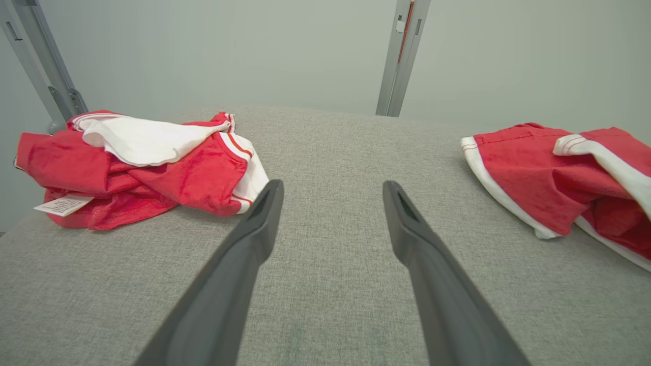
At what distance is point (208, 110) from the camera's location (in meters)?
0.420

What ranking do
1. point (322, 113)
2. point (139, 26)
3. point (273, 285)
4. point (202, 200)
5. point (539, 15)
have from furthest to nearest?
point (139, 26), point (539, 15), point (322, 113), point (202, 200), point (273, 285)

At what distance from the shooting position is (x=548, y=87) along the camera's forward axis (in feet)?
2.155

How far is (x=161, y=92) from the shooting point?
76.1 cm

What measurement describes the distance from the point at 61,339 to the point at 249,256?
0.176 m

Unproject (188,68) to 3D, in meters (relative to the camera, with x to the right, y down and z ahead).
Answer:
(-0.398, -0.311, 0.711)

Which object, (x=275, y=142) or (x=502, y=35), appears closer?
(x=275, y=142)

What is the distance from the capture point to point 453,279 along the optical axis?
0.210 ft

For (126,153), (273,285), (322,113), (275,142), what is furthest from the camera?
(322,113)

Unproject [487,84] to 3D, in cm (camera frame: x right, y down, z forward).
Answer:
(44.5, -24.8, 66.8)

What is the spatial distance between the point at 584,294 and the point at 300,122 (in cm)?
35.5

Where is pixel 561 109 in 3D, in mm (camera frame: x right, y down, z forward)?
(682, -189, 686)

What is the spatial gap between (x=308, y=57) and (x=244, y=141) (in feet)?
1.609

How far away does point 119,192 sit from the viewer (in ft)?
0.691

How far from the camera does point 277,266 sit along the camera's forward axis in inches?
7.31

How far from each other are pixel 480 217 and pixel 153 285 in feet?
0.922

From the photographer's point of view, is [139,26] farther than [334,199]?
Yes

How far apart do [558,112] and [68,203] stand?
1.041 m

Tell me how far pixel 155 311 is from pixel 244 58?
26.75 inches

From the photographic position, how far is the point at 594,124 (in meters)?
0.699

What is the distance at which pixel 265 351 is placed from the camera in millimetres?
147

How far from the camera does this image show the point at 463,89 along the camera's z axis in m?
0.684

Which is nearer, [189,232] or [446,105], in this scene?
[189,232]
